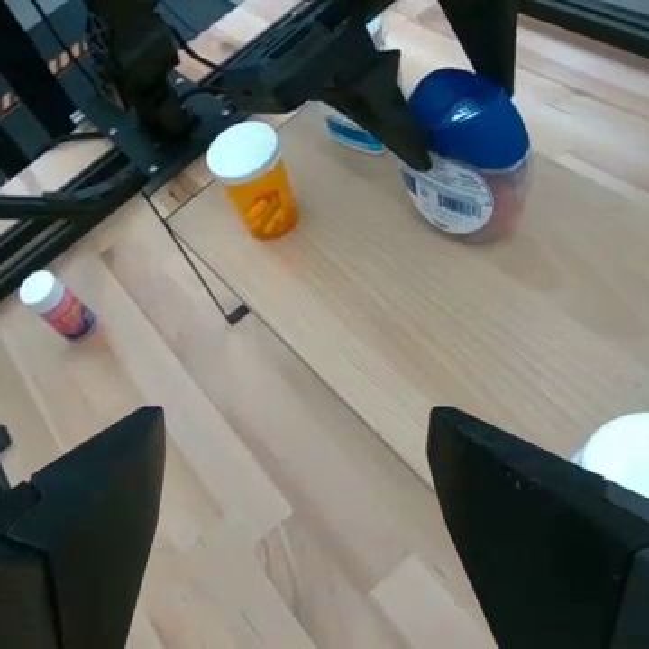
Q: Is the gripper currently left of the white cap near (x=242, y=154)? Format: JSON
A: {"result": false}
Q: Hey, if I want the gripper to keep clear of the white cap near (x=242, y=154), should it head down or up in the picture? Format: JSON
A: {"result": "down"}
